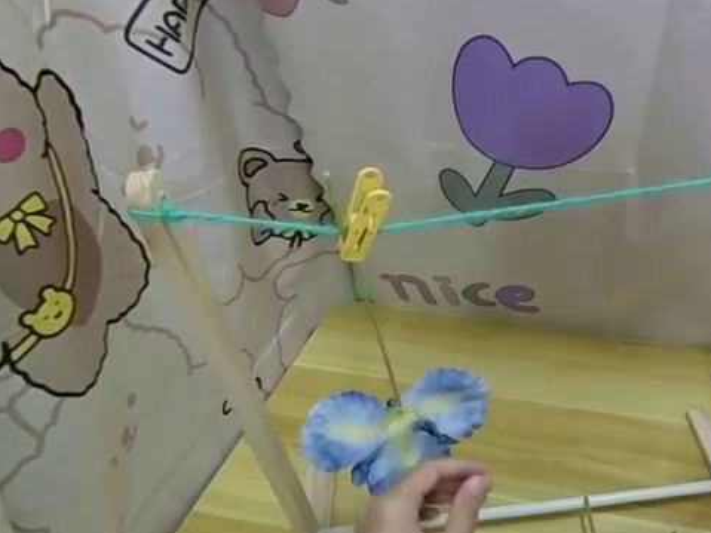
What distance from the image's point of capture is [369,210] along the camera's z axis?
1.187 feet

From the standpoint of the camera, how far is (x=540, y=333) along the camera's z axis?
84.8cm

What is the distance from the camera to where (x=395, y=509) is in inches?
14.97

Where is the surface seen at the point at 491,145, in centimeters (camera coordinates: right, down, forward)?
(12.6, -12.7, 64.5)

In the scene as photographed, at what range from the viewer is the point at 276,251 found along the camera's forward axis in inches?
33.24

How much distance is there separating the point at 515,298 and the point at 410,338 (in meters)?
0.15

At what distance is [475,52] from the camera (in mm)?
583

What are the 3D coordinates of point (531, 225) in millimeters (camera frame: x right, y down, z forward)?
(185, -51, 715)

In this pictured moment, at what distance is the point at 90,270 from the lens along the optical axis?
0.61 meters

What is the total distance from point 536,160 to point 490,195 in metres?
0.07

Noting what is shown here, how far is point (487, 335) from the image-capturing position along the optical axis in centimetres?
86.2

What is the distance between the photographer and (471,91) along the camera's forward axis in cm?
61.2

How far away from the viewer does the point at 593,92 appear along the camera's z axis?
56.4 centimetres

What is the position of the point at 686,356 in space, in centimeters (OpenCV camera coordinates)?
(40.4, 12.2, 77.0)
